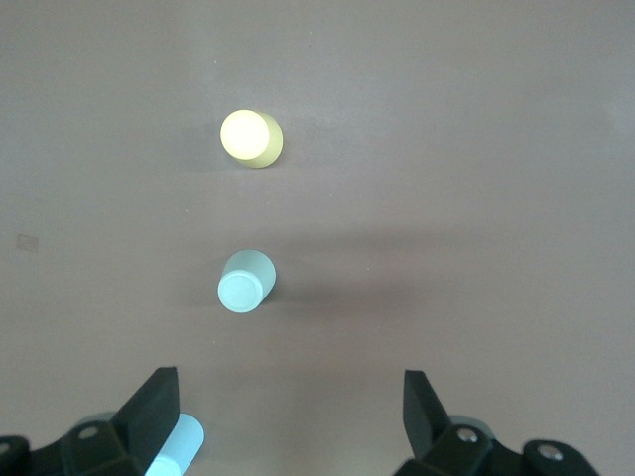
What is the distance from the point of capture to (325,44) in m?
0.505

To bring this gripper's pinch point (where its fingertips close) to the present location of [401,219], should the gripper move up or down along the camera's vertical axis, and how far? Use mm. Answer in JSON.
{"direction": "up", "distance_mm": 88}

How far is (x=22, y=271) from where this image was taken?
55.6cm

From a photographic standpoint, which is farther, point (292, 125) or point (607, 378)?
point (607, 378)

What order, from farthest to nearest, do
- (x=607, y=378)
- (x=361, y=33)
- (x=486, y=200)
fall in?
(x=607, y=378) > (x=486, y=200) > (x=361, y=33)

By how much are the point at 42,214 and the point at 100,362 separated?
0.771 feet

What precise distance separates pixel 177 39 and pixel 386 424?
2.094 feet

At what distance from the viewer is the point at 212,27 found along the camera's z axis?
500 millimetres

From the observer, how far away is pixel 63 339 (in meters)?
0.575

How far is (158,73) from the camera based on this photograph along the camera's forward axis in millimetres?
509

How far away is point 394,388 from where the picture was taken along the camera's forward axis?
592 millimetres

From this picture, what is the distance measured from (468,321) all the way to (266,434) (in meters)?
0.362

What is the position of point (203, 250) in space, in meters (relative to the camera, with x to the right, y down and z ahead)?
(-0.167, 0.016, 0.553)

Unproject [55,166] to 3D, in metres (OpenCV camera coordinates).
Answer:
(-0.369, -0.102, 0.529)

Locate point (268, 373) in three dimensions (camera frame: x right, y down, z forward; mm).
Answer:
(-79, 205, 587)

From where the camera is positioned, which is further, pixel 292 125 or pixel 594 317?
pixel 594 317

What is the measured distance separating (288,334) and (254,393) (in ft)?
0.363

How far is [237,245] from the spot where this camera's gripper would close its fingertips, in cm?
40.6

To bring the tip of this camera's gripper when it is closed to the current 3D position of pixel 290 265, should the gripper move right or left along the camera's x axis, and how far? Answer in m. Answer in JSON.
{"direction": "left", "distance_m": 0.032}

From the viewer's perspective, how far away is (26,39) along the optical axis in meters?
0.500

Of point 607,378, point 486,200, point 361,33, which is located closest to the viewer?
point 361,33

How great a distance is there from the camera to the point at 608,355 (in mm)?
584

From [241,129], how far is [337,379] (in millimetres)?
391

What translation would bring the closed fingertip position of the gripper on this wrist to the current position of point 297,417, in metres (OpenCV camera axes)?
(-0.025, 0.221, 0.437)

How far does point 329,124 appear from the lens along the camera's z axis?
523 mm

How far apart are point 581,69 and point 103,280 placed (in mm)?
731
